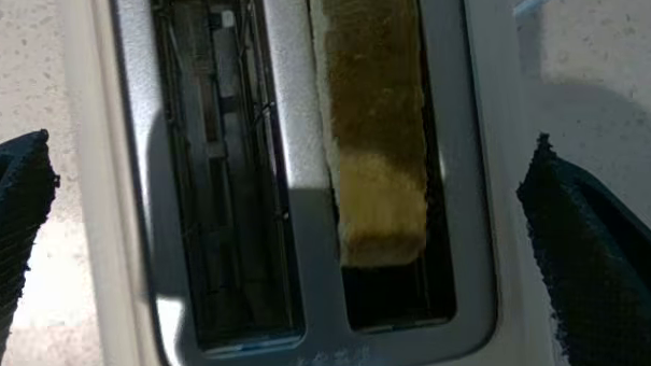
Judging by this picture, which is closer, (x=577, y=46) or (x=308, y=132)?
(x=308, y=132)

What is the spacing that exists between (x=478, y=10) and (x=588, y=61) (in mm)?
208

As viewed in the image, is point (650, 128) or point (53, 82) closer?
point (53, 82)

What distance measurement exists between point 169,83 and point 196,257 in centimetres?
4.8

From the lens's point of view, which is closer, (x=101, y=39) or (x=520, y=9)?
(x=101, y=39)

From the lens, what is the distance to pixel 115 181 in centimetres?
18.0

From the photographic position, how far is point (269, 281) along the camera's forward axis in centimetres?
19.2

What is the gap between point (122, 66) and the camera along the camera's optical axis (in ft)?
0.598

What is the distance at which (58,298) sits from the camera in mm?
330

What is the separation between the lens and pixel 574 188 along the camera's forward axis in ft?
0.386

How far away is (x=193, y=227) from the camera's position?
0.188 m

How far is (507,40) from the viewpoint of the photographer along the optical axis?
19.8 centimetres

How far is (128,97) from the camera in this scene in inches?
7.19

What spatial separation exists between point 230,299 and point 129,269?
0.095 feet

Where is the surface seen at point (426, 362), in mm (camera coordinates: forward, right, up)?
(196, 27, -49)

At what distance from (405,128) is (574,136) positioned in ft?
0.892

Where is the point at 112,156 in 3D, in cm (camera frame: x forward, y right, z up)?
(18.0, -5.6, 0.7)
